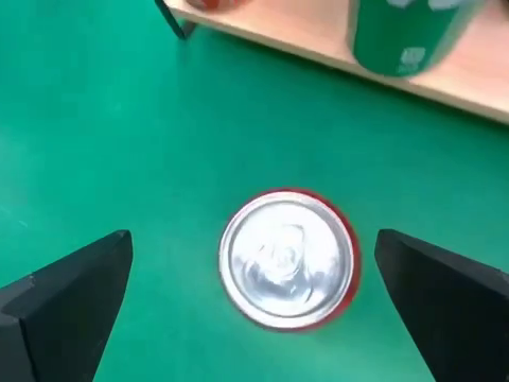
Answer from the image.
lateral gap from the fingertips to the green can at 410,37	3.3 in right
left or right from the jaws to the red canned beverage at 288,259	right
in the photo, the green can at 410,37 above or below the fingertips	above
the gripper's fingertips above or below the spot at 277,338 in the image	above
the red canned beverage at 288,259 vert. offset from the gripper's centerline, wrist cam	0.8 in down
